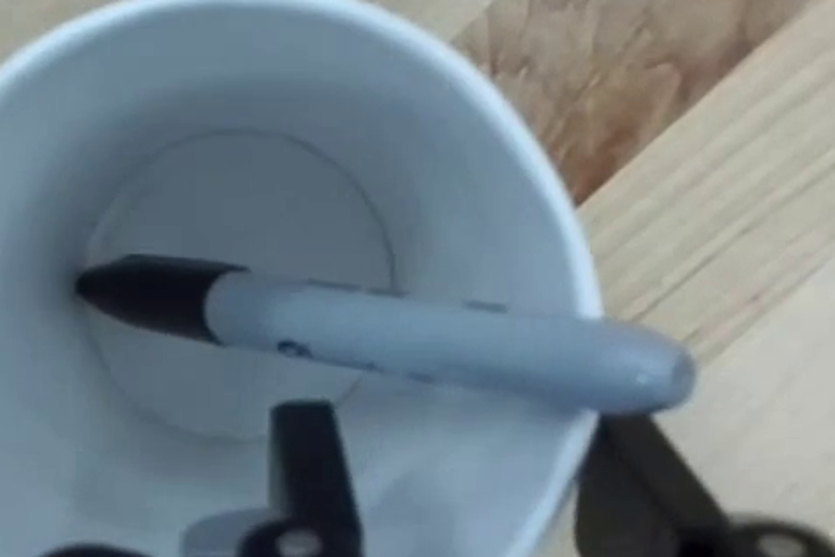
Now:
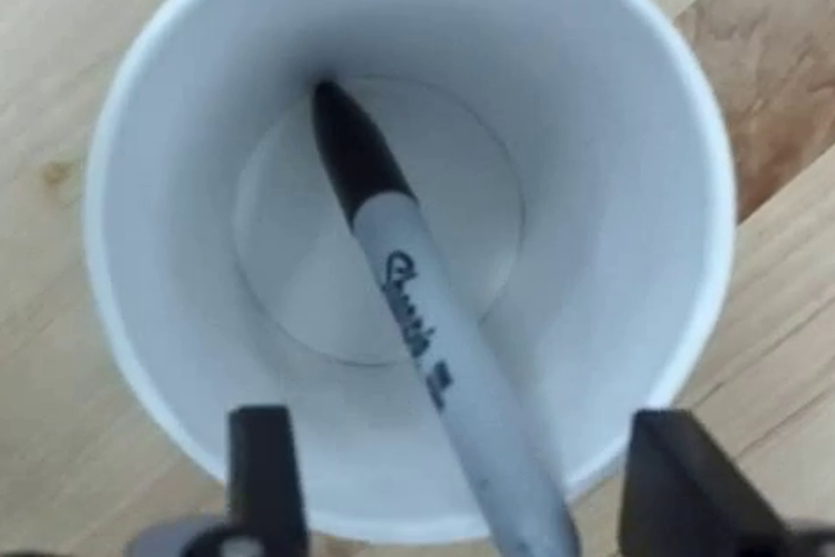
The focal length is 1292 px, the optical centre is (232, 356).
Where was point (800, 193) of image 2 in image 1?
[638, 175]
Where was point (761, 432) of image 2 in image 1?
hidden
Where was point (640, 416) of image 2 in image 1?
moved
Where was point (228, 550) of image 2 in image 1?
on the gripper
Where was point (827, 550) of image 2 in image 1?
on the gripper
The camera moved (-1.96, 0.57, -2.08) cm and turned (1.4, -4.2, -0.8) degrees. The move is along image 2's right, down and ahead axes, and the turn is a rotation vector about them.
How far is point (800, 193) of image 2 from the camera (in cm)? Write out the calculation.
Same point in image 1: (638, 175)
Lens distortion: small
With the camera's turn undone = (638, 175) rotated by (-1.4, 4.2, 0.8) degrees = (746, 209)
Shift in x = 746 - 800 = -54 px
Pixels from centre = 746 - 232 = 514 px
Depth = (focal length * move right - pixels from centre * move ahead) / shift = (1292 * (-1.96) - 514 * (-2.08)) / (-54) = (-2532.32 - (-1069.12)) / (-54) = -1463.2 / (-54) = 27.1 cm
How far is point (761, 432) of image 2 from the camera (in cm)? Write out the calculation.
Same point in image 1: hidden, so can't triangulate
Estimated depth ≈ 28.2 cm
